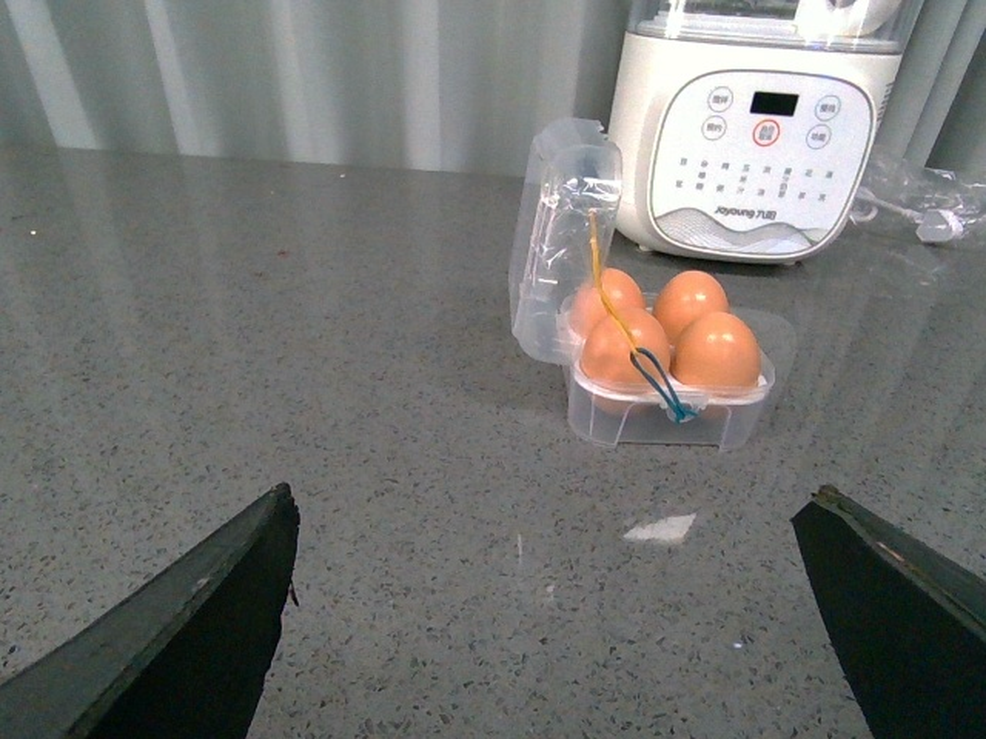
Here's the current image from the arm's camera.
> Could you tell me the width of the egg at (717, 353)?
4 cm
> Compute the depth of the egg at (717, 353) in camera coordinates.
29 cm
